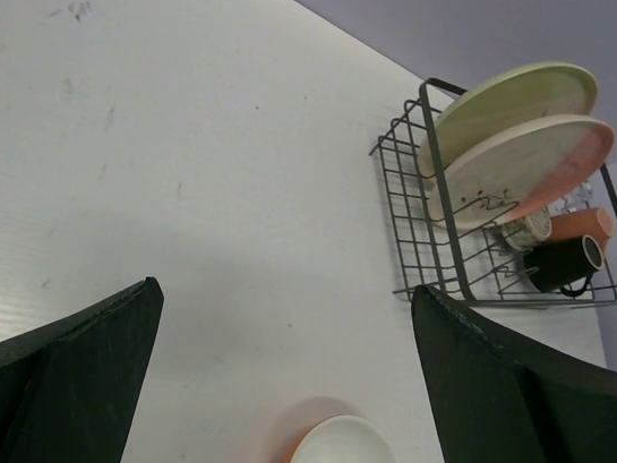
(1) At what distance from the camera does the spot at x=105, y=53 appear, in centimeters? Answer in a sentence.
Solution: In this image, the depth of the spot at x=105, y=53 is roughly 40.4cm.
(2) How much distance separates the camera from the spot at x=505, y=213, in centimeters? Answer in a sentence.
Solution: The spot at x=505, y=213 appears at a camera distance of 59.0cm.
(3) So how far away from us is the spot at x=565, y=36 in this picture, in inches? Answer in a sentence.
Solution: The range from the camera to the spot at x=565, y=36 is 23.7in.
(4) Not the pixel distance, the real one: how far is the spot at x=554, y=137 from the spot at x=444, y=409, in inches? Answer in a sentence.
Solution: A straight line from the spot at x=554, y=137 to the spot at x=444, y=409 would be 16.6in long.
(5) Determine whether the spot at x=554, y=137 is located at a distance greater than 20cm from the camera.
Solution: yes
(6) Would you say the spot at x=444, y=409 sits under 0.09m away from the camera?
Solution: no
